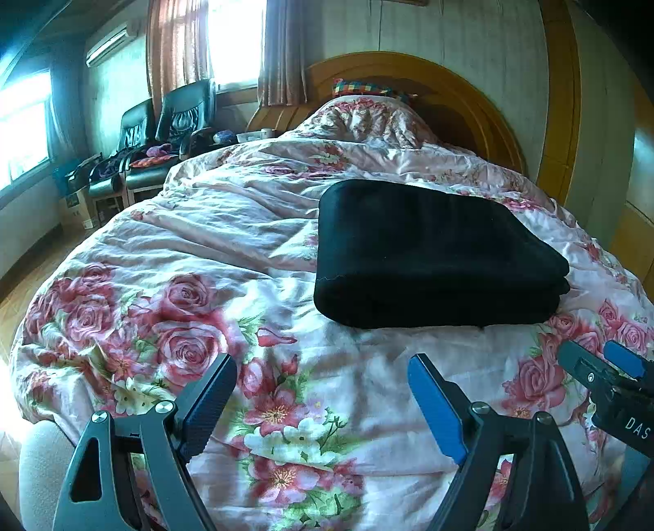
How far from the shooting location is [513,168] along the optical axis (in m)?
1.423

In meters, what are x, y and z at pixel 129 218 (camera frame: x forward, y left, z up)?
(0.302, 0.303, 0.104)

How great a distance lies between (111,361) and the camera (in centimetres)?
16.5

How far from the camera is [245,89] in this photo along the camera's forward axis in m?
1.466

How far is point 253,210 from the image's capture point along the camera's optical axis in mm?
374

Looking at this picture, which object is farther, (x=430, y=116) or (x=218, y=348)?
(x=430, y=116)

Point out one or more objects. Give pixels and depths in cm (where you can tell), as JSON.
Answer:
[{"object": "checked pillow", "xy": [364, 88], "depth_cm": 123.2}, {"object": "curved wooden headboard", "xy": [409, 70]}, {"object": "floral quilt", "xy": [245, 253], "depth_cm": 29.2}, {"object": "wooden floor", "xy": [25, 294]}, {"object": "black pants", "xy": [429, 253], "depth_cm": 22.5}]

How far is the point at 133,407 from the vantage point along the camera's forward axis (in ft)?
0.490

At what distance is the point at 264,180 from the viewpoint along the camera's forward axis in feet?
1.439

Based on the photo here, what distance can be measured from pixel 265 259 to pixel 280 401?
17.4 centimetres

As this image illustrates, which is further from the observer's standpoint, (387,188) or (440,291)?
(387,188)

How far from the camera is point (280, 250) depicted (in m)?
0.310

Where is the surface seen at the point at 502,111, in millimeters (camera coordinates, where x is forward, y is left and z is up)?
(1185, -1384, 1321)

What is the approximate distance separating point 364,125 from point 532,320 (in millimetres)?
1266

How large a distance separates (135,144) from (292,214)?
2.397 meters

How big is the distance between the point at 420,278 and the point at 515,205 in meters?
0.493

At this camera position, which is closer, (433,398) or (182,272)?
(433,398)

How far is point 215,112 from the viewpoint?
157.1cm
